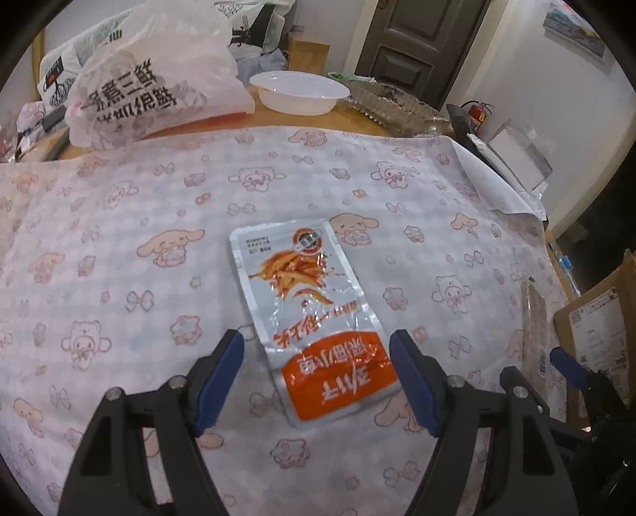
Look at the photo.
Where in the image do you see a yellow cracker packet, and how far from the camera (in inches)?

I can't find the yellow cracker packet in this picture.

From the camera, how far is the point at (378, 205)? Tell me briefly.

That's 7.9 inches.

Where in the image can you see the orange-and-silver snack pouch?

(313, 322)

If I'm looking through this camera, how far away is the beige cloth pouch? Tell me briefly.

I don't see a beige cloth pouch.

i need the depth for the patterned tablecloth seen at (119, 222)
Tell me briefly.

Somewhere near 5.5 inches.

